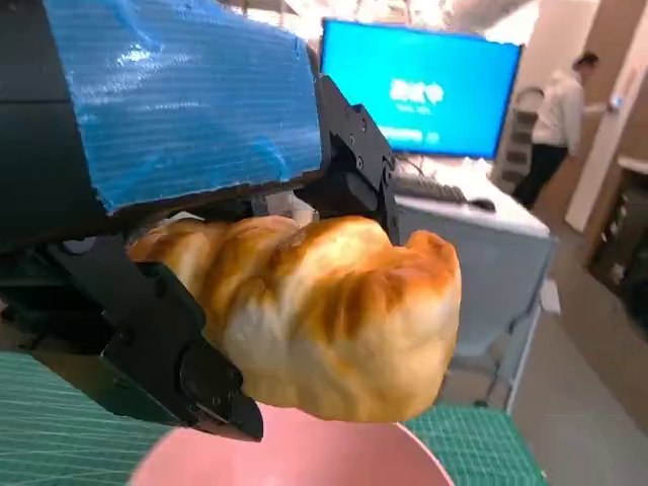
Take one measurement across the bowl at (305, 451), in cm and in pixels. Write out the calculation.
Actual size ≈ 17.7 cm
Edges: (155, 445), (423, 445)
Apparent size = 423 - 155 = 268 px
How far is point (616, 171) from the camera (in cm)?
274.5
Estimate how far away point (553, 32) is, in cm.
331.6
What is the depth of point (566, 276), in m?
2.86
